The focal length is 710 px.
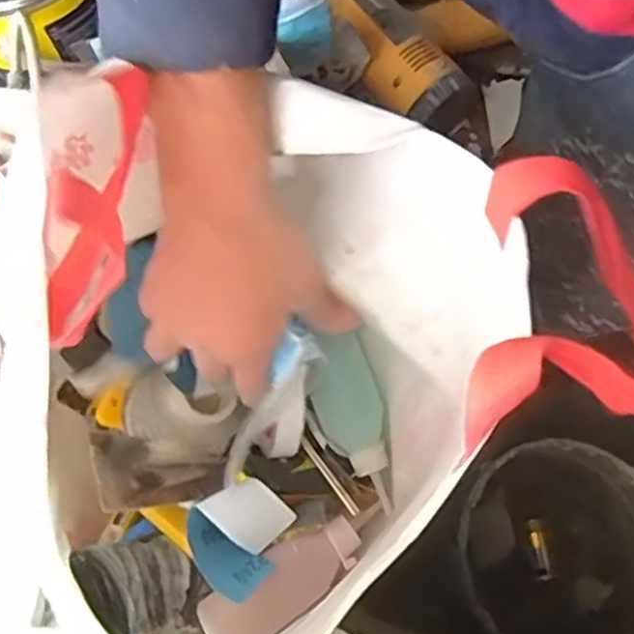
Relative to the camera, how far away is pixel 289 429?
0.46 metres

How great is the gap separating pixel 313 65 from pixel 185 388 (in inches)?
11.35

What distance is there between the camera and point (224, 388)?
1.697 ft

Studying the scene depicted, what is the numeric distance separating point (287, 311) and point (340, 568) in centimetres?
18.8

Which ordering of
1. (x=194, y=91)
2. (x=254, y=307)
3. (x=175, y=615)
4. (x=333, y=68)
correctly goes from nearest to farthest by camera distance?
(x=194, y=91) < (x=254, y=307) < (x=175, y=615) < (x=333, y=68)

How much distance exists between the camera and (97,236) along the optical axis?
0.30 meters

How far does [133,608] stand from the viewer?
1.435ft

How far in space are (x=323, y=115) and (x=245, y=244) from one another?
8.4 centimetres

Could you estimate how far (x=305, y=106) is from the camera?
0.37 metres

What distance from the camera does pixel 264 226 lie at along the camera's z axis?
0.40 meters

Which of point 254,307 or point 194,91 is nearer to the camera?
point 194,91

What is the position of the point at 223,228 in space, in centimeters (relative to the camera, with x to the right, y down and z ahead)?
(-5.0, -4.9, 38.9)

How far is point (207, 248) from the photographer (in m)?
0.39

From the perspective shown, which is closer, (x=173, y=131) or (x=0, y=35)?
(x=173, y=131)

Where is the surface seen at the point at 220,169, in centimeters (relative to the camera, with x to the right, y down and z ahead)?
(-5.0, -7.8, 37.5)

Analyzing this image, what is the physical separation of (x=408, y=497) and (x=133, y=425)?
19.1cm

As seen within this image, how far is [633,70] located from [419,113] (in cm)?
29.0

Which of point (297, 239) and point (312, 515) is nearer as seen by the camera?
point (297, 239)

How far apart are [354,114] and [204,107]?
0.246ft

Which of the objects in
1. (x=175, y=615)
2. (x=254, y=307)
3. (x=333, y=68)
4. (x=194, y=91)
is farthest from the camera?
(x=333, y=68)

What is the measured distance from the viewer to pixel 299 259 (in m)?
0.42

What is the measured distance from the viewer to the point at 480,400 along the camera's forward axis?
0.23m

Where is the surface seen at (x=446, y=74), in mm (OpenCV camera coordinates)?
(110, -206, 586)
